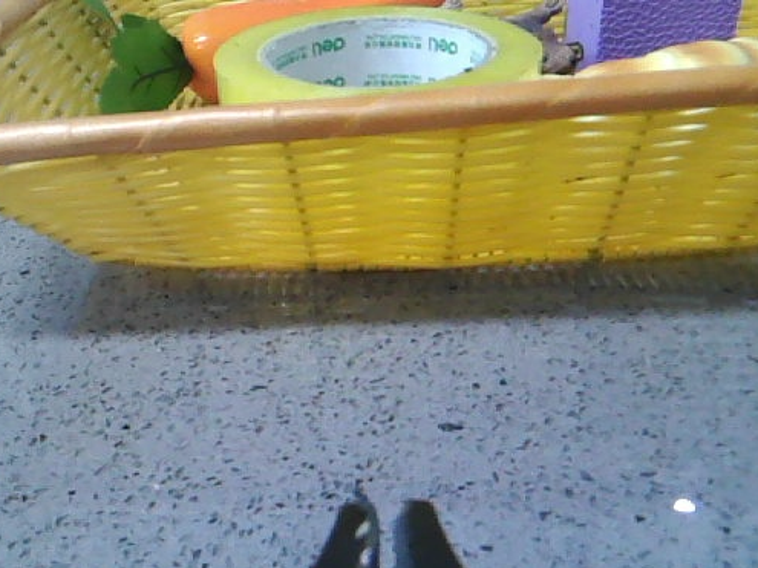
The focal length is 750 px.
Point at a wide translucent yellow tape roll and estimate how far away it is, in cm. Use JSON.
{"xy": [380, 52], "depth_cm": 30.0}
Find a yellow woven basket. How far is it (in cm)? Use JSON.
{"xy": [388, 190], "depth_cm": 20.8}
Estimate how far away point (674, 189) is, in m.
0.208
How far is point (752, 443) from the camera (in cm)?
18.8
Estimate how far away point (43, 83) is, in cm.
28.7
